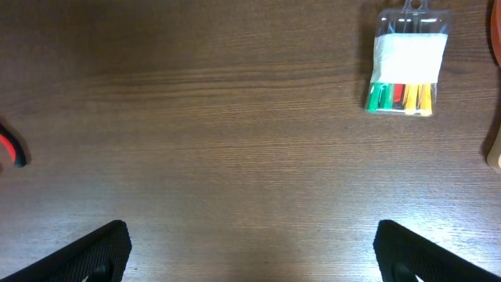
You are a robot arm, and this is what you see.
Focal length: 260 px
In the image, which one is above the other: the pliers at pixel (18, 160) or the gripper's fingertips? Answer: The pliers at pixel (18, 160)
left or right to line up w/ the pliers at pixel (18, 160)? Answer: Left
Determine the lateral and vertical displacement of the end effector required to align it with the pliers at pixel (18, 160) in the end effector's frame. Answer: Left 34.7 cm, down 11.3 cm
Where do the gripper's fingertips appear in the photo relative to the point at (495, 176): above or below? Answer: Below
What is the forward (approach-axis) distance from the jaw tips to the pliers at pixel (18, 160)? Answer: Approximately 25.6 cm
